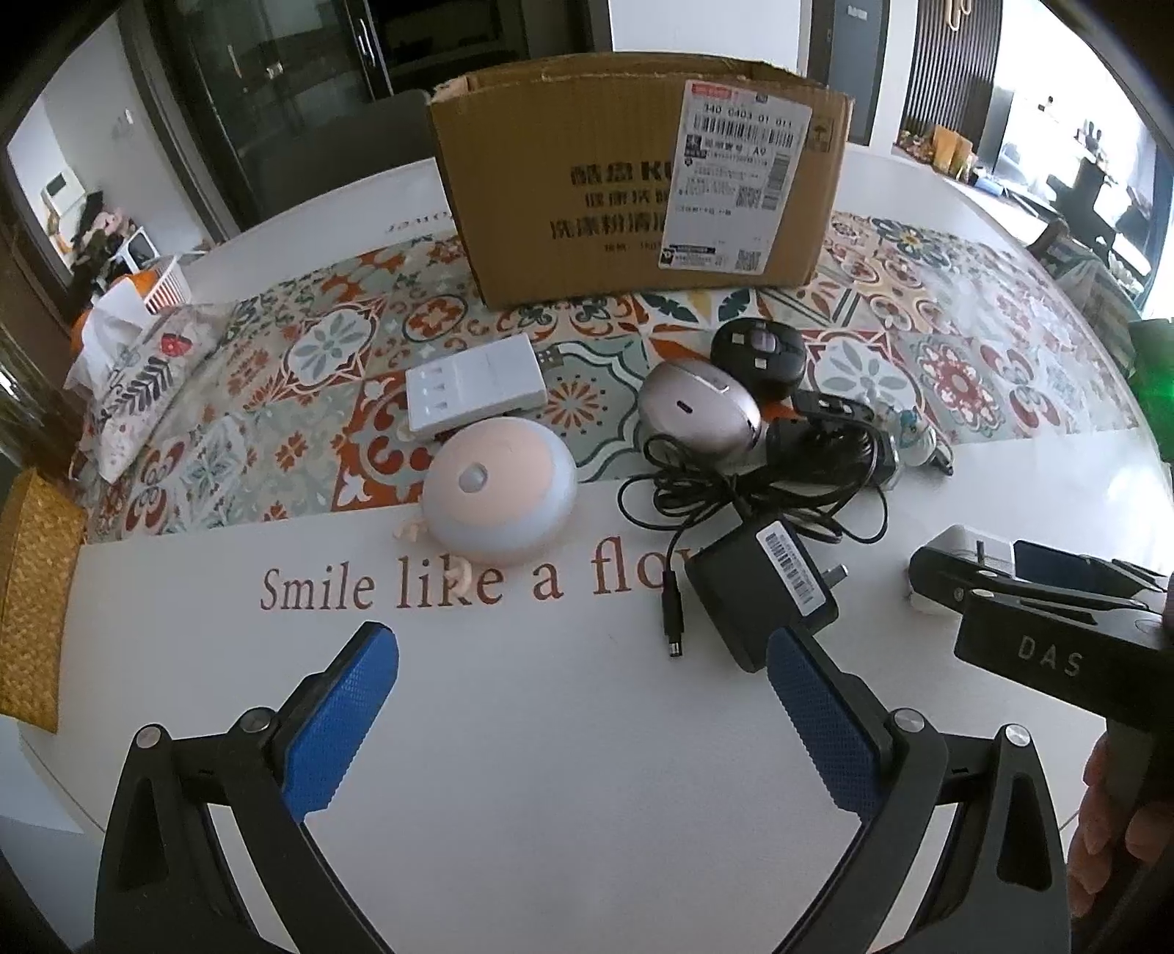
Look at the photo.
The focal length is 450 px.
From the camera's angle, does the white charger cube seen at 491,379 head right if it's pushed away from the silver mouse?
no
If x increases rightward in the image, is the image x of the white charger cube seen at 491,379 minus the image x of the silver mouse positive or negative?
negative
